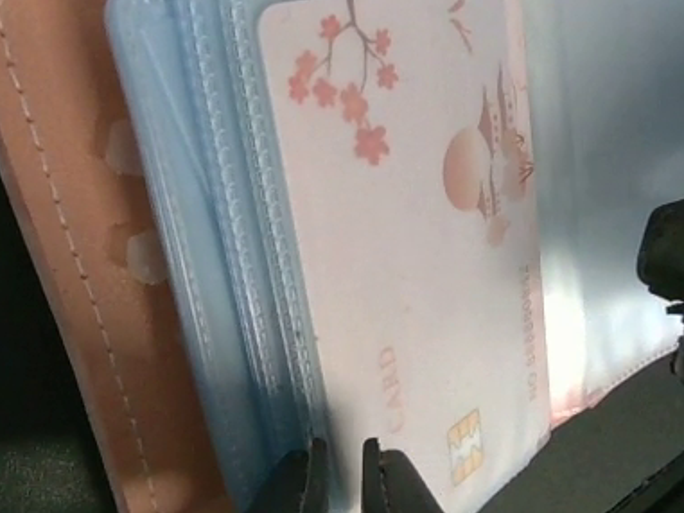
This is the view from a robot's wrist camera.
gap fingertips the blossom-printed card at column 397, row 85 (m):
0.054
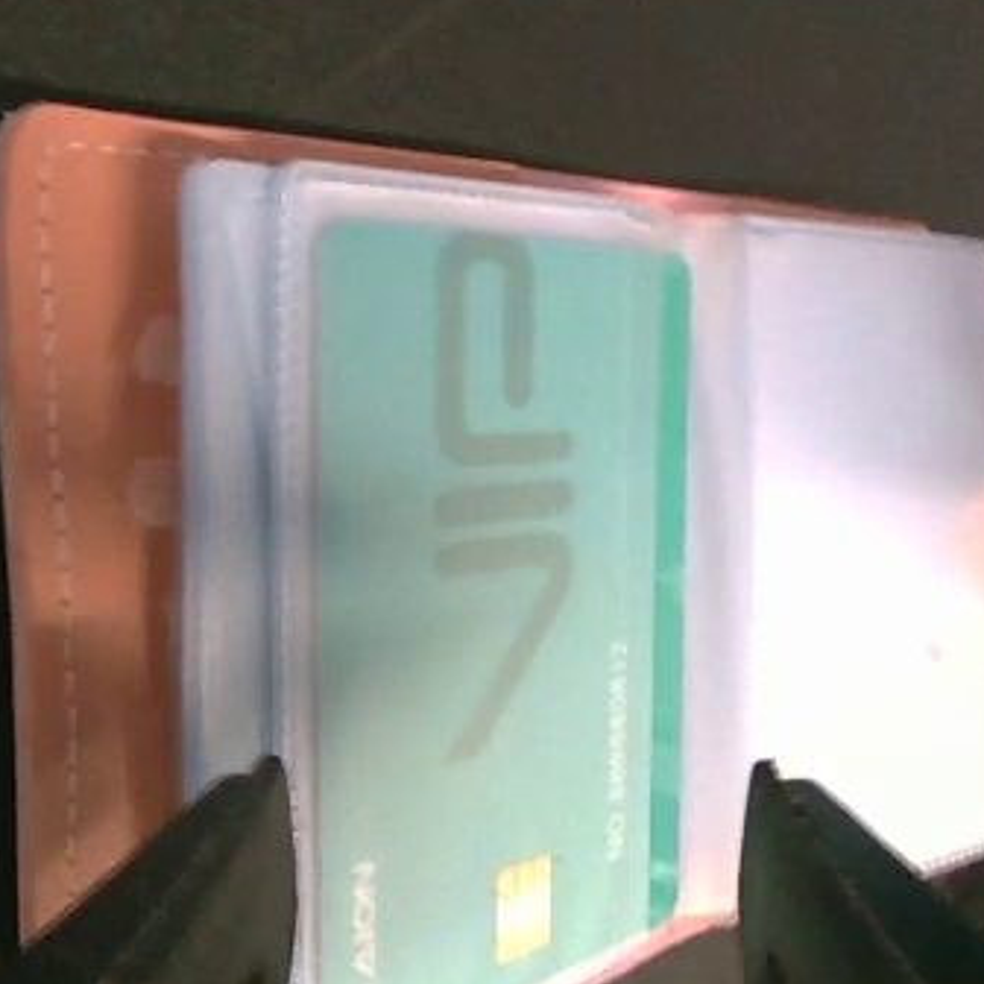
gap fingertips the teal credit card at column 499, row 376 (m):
0.047
